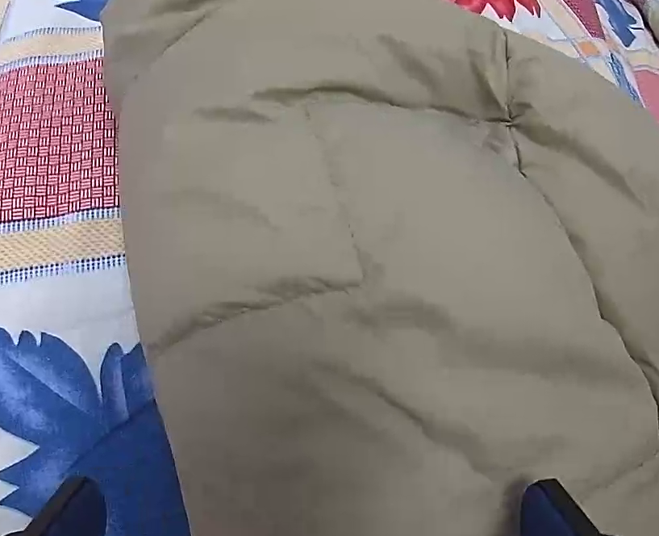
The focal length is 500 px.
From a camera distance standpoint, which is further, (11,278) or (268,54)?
(11,278)

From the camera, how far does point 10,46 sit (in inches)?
8.89

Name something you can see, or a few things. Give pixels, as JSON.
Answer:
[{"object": "khaki padded coat", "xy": [385, 270]}]

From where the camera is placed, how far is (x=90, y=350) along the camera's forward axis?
186mm

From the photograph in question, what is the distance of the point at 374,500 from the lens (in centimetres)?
10.4

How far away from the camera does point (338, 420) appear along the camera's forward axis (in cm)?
11.0

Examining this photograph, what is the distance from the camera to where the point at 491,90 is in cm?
16.3

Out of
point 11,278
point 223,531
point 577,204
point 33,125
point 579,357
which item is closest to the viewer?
point 223,531

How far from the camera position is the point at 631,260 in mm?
150

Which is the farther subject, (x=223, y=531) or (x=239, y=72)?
(x=239, y=72)

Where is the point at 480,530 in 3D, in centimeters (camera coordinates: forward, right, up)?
(10.5, 3.8, -6.2)

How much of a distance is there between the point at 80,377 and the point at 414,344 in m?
0.139

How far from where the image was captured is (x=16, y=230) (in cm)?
19.2

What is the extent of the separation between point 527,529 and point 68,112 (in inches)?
10.20

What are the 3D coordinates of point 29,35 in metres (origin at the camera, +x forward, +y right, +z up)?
(0.231, -0.171, 0.143)

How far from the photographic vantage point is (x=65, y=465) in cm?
16.5

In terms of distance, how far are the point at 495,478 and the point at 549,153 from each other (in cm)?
11.3

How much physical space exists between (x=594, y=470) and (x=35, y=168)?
0.255m
